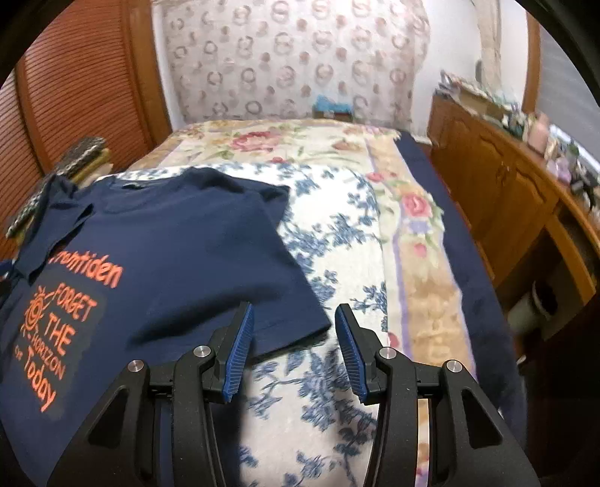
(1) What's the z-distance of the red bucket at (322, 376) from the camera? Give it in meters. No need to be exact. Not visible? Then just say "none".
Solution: none
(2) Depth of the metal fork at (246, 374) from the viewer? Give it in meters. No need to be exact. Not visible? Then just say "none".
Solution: none
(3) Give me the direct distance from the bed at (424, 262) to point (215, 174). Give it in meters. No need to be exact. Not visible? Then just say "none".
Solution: approximately 0.50 m
